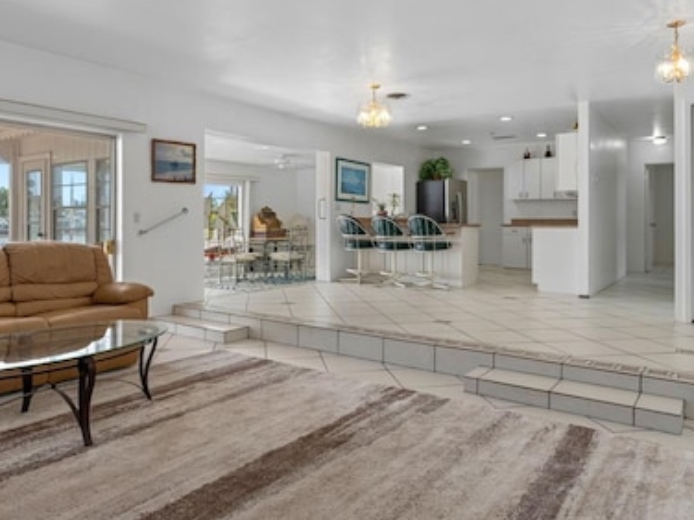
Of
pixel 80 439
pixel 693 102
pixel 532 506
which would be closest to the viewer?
pixel 532 506

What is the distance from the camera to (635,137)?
8910 mm

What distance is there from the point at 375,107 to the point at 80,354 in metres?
3.89

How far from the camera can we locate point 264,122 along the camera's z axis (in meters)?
6.73

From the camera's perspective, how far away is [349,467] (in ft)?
8.13

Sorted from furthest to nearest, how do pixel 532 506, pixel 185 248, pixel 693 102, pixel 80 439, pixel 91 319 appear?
1. pixel 185 248
2. pixel 693 102
3. pixel 91 319
4. pixel 80 439
5. pixel 532 506

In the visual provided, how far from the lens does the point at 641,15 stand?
3527 mm

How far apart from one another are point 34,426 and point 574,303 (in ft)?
17.2

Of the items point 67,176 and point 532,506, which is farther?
point 67,176

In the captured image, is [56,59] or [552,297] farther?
[552,297]

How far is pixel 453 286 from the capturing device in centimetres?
746

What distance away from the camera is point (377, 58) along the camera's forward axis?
14.9 feet

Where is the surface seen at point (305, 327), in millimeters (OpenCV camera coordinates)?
(-368, 581, 4772)

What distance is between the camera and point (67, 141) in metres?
5.11

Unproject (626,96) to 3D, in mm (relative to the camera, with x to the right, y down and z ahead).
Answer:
(3131, -1840, 5845)

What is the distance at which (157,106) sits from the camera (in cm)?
546

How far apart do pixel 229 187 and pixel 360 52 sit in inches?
328

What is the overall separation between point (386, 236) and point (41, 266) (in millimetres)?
4408

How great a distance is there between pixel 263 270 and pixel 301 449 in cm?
752

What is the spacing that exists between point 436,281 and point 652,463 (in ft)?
17.0

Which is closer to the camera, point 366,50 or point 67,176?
point 366,50

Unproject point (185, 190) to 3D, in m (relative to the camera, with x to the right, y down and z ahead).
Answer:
(-1.78, -0.78, 5.85)

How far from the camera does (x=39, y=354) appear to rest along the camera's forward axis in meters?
2.72
